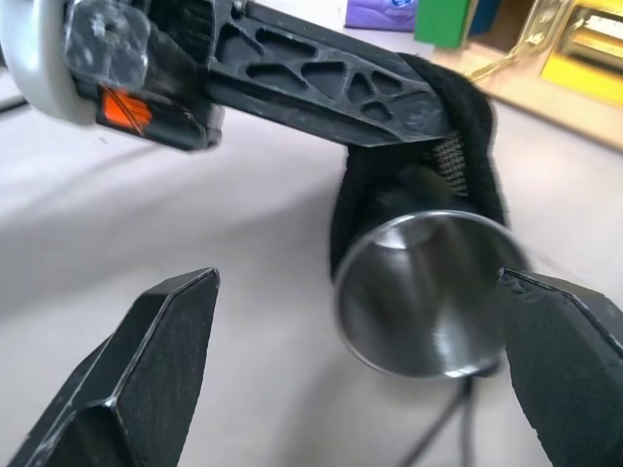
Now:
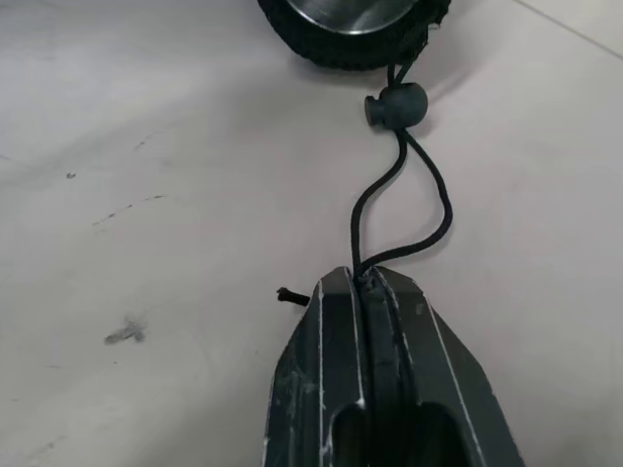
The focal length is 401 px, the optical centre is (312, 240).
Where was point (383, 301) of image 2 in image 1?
on the gripper
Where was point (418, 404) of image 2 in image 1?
on the gripper
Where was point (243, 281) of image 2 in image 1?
out of view
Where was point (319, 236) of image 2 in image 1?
out of view
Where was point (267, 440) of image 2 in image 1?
on the gripper
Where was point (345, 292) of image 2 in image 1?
on the gripper
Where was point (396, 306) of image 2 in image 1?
on the gripper
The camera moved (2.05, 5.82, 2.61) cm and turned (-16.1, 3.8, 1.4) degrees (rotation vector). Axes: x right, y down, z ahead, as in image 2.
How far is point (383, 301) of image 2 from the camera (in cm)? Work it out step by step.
In image 1: it moves with the camera, so can't triangulate
Depth: about 7.4 cm
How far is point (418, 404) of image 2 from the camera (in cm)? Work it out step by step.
In image 1: it moves with the camera, so can't triangulate
Depth: about 5.7 cm
